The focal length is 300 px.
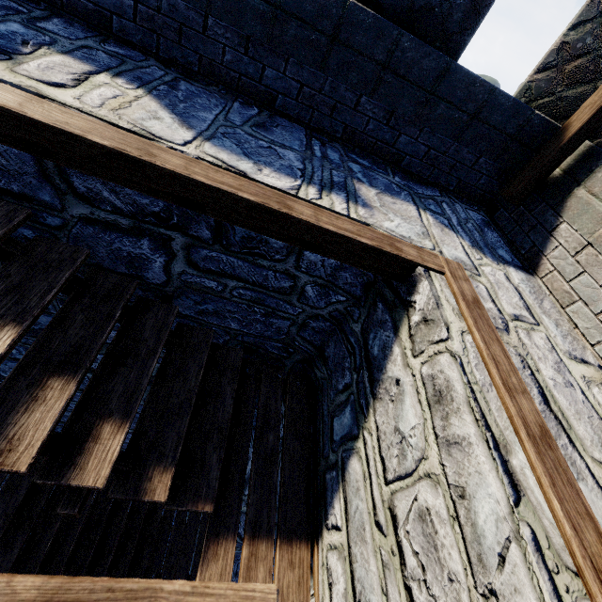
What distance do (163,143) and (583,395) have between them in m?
3.07

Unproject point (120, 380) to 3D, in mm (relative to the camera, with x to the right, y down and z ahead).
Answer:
(-1230, 543, 2055)

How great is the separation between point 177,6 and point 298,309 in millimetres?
2778

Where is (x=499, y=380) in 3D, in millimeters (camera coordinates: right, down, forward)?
(1045, 419, 1588)

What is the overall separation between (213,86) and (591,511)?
395 centimetres

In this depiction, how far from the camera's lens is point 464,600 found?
124 cm

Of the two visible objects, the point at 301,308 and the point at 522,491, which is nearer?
the point at 522,491

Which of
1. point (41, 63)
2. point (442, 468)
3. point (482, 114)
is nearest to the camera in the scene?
point (442, 468)

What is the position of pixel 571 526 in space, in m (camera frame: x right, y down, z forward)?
(1.05, 0.87, 1.17)

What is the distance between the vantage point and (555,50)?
312cm

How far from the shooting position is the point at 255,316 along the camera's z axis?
3092 millimetres

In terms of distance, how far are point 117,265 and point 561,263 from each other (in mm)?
3961

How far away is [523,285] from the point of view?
2.67 meters

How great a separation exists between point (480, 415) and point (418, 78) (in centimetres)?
297

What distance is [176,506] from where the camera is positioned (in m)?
2.06

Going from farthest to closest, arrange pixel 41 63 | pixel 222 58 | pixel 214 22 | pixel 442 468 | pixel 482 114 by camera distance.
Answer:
1. pixel 482 114
2. pixel 222 58
3. pixel 214 22
4. pixel 41 63
5. pixel 442 468

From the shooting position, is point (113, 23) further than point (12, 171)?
Yes

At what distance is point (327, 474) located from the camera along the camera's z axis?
8.45ft

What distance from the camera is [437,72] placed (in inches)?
109

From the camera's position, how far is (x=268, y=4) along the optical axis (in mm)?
2477

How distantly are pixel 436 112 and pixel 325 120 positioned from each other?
110 centimetres

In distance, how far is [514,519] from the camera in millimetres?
1154

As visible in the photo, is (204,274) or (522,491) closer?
(522,491)
